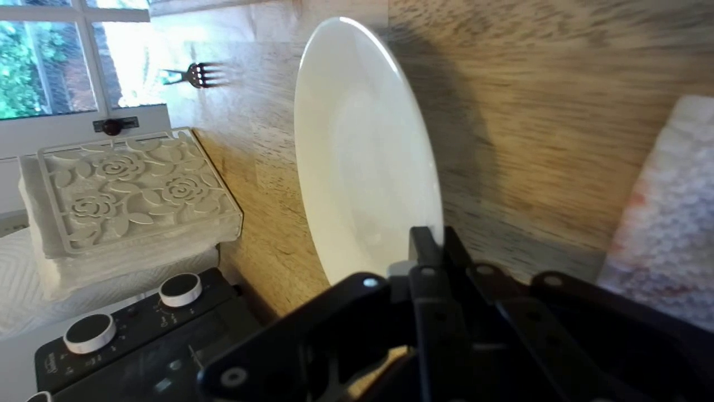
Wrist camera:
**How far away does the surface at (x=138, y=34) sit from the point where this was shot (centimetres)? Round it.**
140 centimetres.

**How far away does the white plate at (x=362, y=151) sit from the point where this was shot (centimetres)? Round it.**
24 centimetres.

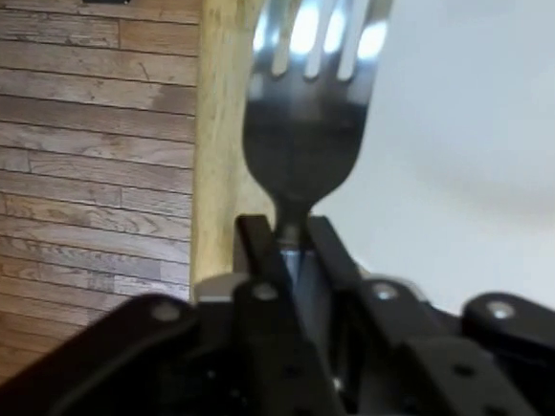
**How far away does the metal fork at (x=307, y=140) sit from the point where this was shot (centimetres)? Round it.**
17 centimetres.

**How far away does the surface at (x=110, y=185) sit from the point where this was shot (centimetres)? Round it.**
144 centimetres.

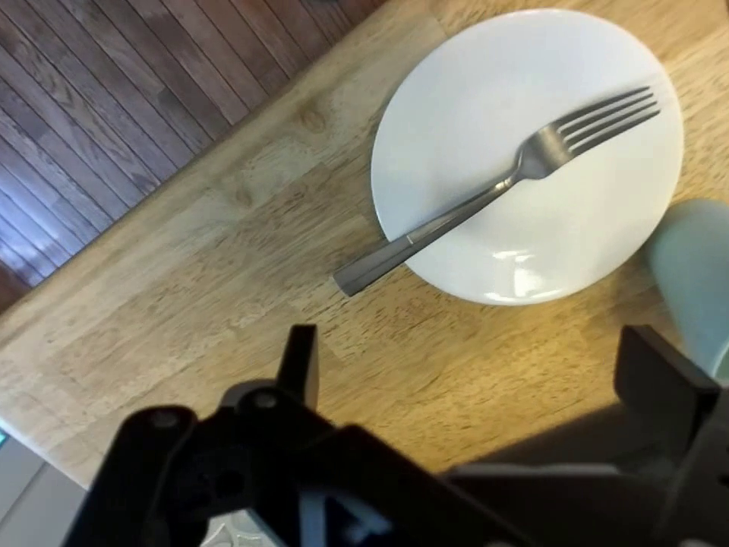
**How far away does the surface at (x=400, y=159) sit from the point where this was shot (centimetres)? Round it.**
34 centimetres.

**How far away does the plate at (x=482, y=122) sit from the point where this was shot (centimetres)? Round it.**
32 centimetres.

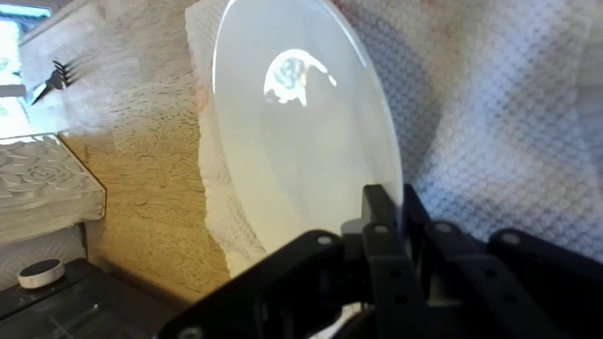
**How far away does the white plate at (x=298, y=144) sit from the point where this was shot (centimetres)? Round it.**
23 centimetres.

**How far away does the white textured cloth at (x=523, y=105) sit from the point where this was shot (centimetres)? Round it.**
14 centimetres.

